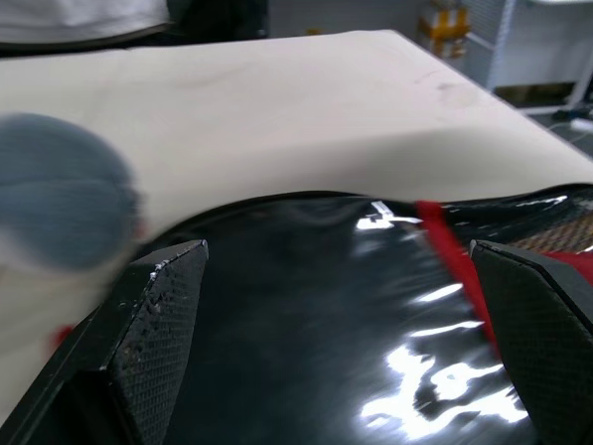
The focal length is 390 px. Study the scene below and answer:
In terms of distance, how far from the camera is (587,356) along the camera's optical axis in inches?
2.39

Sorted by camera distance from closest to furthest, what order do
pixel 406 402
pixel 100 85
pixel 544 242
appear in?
pixel 406 402
pixel 544 242
pixel 100 85

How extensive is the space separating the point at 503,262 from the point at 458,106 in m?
0.33

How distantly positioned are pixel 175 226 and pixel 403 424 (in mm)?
137

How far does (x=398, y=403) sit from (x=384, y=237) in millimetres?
83

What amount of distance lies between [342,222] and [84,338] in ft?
0.51

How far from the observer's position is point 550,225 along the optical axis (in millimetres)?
191

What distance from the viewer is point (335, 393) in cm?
13.5

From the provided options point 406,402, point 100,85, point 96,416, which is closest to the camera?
point 96,416

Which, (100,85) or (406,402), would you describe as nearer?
(406,402)

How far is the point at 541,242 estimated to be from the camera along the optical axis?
0.18 meters

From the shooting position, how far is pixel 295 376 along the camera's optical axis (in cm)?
14.0

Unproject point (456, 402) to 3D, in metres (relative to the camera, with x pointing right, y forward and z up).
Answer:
(0.055, 0.133, -0.062)

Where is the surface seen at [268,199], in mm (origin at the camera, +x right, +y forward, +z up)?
(-16, 220, 13)

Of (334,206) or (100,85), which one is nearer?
(334,206)

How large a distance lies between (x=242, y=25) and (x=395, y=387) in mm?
789

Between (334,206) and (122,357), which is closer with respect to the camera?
(122,357)

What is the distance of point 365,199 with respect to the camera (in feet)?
0.72

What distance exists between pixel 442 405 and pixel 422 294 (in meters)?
0.05

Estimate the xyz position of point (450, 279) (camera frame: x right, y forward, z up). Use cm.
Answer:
(6.8, 17.1, -2.5)

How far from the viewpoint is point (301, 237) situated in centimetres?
19.8

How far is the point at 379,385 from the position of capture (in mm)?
137

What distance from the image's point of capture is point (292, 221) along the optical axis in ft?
0.68
